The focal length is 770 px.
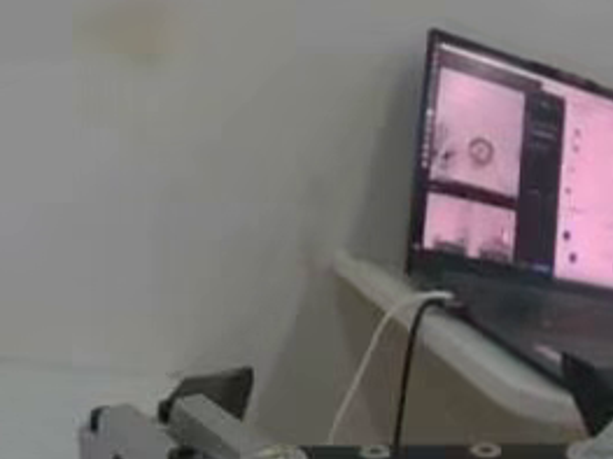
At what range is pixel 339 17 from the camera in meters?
0.775

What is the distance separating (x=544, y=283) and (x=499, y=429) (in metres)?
0.301

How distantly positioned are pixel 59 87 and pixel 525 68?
1.574 feet

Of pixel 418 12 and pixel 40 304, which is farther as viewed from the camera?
pixel 418 12

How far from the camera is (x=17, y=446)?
1.928 ft

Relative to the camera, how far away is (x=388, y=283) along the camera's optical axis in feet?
2.351

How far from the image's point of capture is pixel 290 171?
0.791 meters

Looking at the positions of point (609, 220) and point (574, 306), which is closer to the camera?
point (574, 306)

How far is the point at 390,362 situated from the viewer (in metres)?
0.633

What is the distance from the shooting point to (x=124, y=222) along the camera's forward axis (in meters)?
0.743

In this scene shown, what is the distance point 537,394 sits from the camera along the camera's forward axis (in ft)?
1.615

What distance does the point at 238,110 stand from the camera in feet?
2.493

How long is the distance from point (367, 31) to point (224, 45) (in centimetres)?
15.1

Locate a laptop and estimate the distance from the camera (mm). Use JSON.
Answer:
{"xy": [546, 196], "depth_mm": 812}

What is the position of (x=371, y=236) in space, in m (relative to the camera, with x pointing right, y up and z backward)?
(0.073, -0.007, -0.839)

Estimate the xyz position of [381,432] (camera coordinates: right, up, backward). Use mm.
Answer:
(63, -166, -635)

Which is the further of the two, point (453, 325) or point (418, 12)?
point (418, 12)

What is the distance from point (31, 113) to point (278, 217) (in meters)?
0.253
